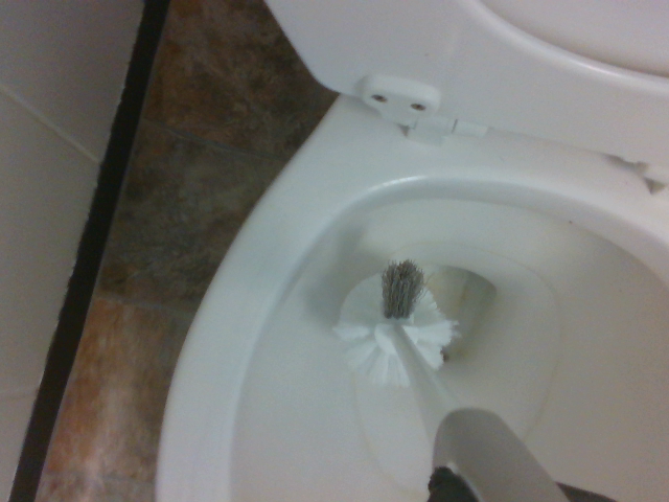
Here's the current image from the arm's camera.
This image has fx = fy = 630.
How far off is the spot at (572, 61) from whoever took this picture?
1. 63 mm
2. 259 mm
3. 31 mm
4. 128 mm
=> 2.
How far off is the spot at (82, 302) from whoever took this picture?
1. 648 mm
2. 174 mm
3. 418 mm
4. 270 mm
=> 1.
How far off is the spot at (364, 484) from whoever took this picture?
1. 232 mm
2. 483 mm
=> 2.
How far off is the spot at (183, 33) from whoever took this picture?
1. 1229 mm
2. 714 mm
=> 2.
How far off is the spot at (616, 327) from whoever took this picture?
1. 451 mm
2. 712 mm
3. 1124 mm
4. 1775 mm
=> 1.
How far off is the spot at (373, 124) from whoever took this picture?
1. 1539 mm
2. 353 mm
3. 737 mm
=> 2.
